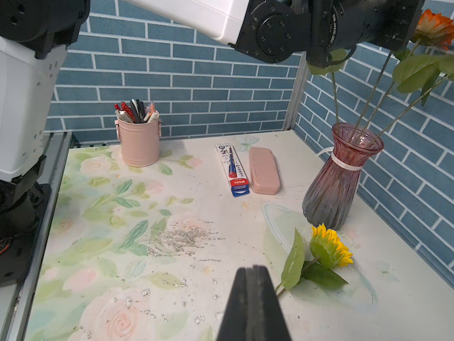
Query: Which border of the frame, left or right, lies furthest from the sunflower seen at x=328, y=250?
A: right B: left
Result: B
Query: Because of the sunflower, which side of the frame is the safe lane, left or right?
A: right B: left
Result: B
